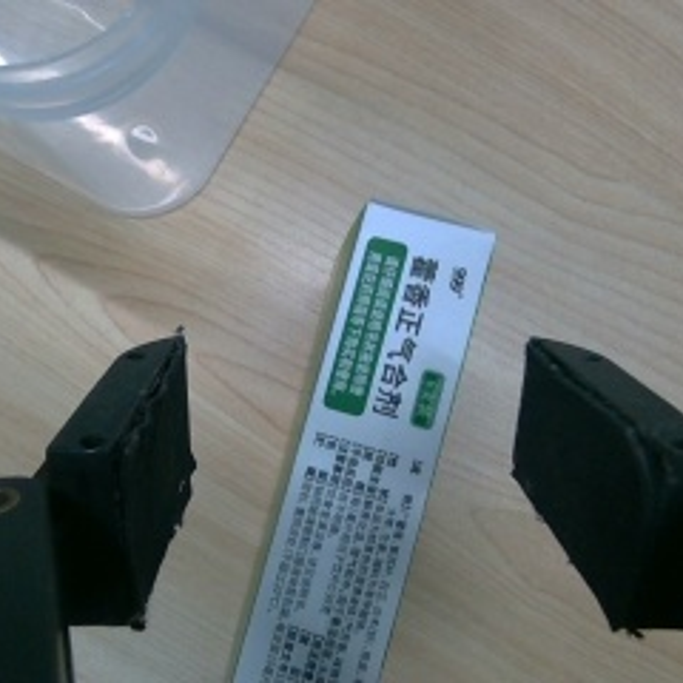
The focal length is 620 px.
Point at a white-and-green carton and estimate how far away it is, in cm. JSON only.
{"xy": [388, 428], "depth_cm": 12.1}
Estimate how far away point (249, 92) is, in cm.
22.5
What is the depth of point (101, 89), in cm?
22.4
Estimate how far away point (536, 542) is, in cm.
21.1
